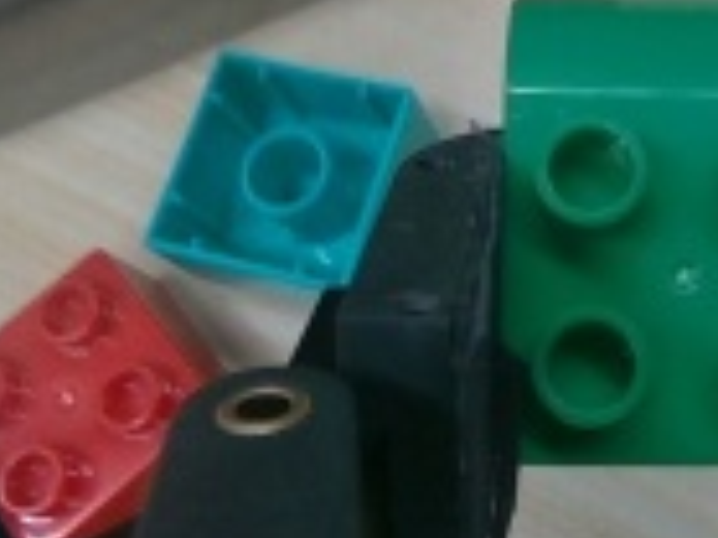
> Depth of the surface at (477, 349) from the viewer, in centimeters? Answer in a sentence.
The surface at (477, 349) lies at roughly 7.9 centimeters from the camera.
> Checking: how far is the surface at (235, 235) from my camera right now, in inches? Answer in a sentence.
The z-distance from the camera to the surface at (235, 235) is 6.8 inches.
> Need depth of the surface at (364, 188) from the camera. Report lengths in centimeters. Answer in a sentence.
Looking through the camera, the surface at (364, 188) is about 16.9 centimeters away.
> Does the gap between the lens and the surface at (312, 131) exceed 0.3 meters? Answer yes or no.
No.
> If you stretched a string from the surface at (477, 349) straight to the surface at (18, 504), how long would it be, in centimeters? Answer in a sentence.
As the crow flies, the surface at (477, 349) to the surface at (18, 504) is 10.2 centimeters.
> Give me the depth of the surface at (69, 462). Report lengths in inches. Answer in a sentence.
The estimated depth of the surface at (69, 462) from the camera is 6.4 inches.
